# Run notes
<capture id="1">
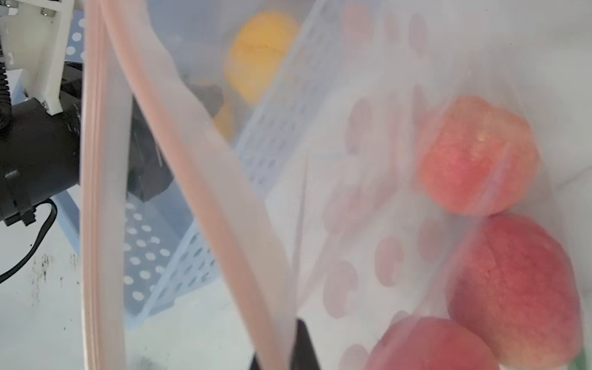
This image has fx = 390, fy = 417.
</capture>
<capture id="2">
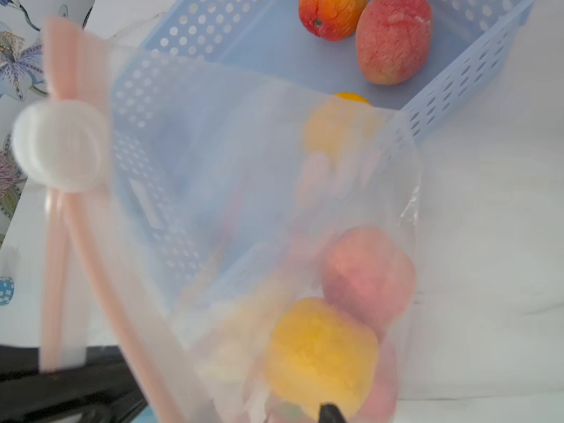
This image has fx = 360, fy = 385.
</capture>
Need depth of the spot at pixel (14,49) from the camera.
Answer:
54.7 centimetres
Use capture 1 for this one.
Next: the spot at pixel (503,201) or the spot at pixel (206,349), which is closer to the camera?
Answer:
the spot at pixel (503,201)
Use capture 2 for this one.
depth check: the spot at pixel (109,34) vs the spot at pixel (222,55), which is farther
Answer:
the spot at pixel (109,34)
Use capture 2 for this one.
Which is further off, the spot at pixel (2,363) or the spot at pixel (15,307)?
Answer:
the spot at pixel (15,307)
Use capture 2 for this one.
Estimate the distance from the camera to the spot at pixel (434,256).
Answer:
29.4 centimetres
